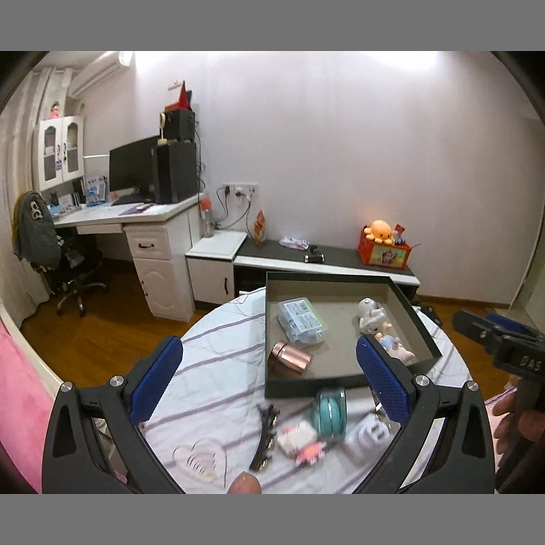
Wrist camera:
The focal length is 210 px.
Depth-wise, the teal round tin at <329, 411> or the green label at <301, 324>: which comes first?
the teal round tin
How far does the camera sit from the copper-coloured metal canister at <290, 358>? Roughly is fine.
0.26 meters
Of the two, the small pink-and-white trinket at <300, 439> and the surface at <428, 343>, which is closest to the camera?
the small pink-and-white trinket at <300, 439>
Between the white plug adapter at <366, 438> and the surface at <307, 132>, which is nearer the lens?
the white plug adapter at <366, 438>
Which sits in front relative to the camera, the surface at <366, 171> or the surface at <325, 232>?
the surface at <366, 171>
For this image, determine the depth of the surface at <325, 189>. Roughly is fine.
1.26 meters
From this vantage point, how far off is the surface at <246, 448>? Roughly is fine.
0.18 meters
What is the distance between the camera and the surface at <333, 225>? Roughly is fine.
1.37 meters
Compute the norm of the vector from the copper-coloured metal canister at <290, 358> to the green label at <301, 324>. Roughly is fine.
0.08 meters
